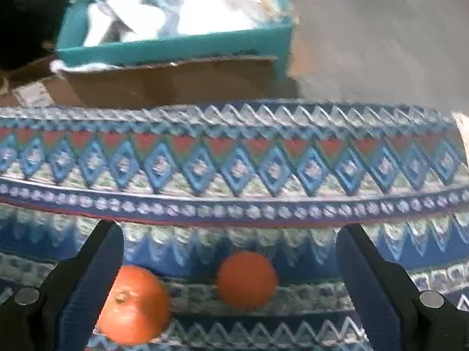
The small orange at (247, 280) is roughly 0.05 meters across.
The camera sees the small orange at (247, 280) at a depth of 0.24 meters.
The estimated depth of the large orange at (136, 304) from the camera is 0.22 meters.
